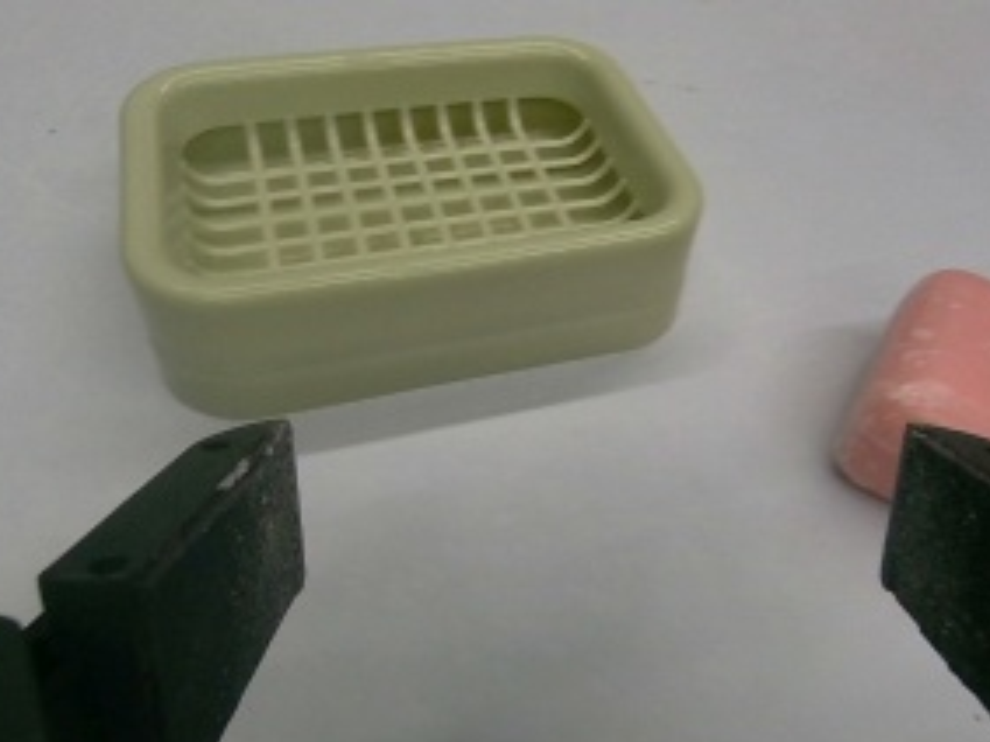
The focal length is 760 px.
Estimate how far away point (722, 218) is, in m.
0.21
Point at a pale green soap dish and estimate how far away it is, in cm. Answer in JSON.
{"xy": [411, 211], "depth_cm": 18.2}
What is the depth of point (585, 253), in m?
0.16
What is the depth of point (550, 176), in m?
0.20
